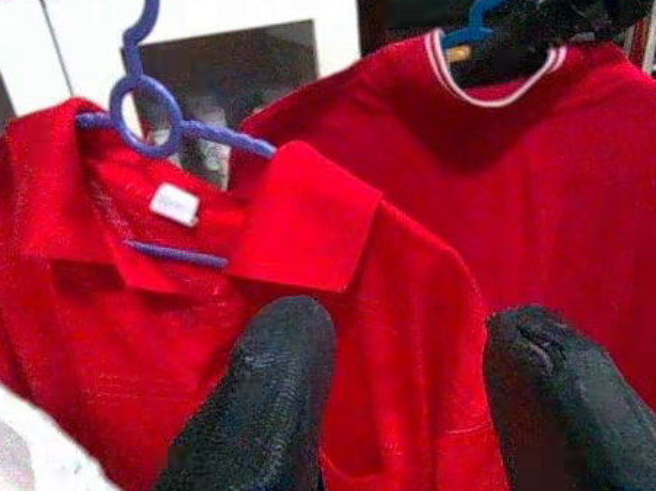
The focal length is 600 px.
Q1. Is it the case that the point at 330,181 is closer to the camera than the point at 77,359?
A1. yep

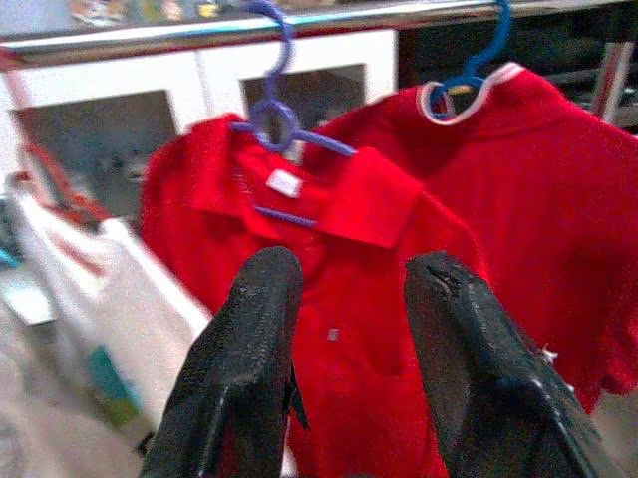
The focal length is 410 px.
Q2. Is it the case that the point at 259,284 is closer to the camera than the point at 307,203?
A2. yep

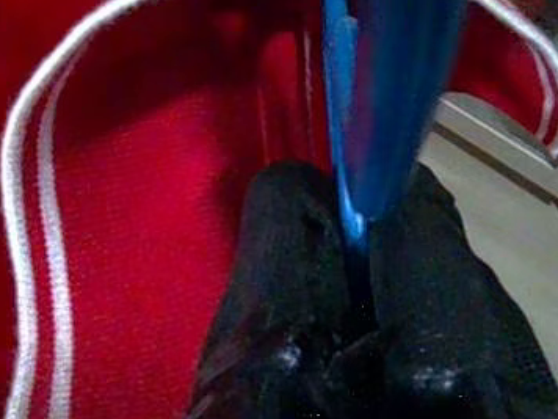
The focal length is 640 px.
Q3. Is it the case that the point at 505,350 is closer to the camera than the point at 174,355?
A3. yep

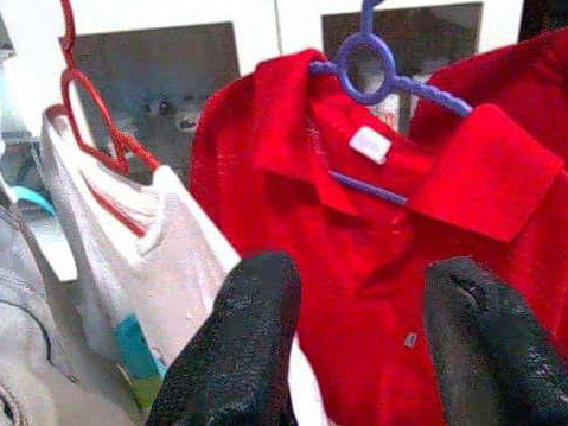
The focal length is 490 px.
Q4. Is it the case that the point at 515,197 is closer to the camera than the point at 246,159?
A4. yep

